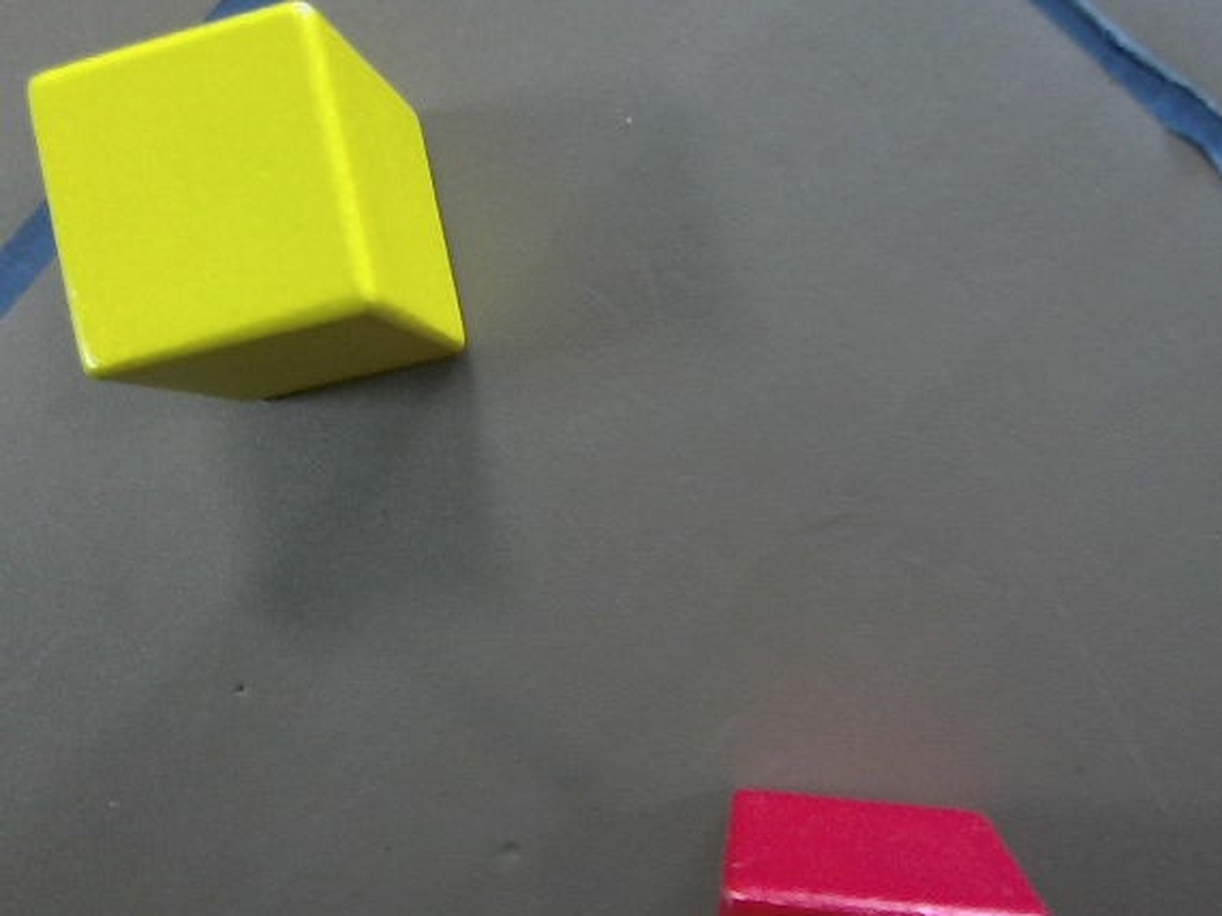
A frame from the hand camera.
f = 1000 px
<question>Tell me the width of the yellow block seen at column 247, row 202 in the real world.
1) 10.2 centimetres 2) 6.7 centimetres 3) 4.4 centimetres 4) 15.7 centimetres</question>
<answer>2) 6.7 centimetres</answer>
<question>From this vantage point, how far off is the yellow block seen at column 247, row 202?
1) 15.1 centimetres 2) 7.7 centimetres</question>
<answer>1) 15.1 centimetres</answer>
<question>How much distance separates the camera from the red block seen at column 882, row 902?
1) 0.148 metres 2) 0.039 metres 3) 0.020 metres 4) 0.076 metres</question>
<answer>1) 0.148 metres</answer>
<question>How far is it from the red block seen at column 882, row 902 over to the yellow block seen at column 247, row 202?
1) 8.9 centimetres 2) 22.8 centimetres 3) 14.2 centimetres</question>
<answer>3) 14.2 centimetres</answer>
